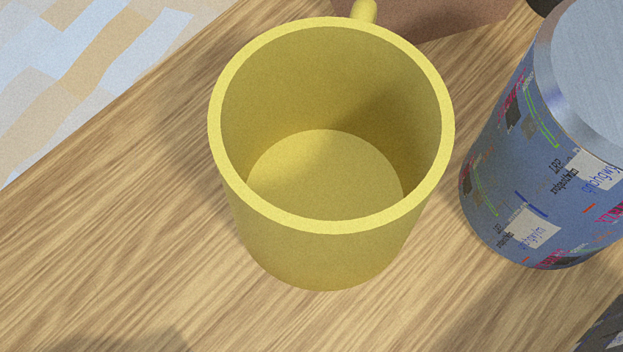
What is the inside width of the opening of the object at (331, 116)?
About 77 millimetres.

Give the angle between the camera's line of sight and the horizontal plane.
About 66 degrees.

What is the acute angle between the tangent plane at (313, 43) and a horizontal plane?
About 90 degrees.

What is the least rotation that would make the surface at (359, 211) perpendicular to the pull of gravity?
About 0 degrees.

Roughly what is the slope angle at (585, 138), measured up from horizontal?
About 45 degrees.

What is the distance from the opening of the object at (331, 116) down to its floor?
About 80 millimetres.

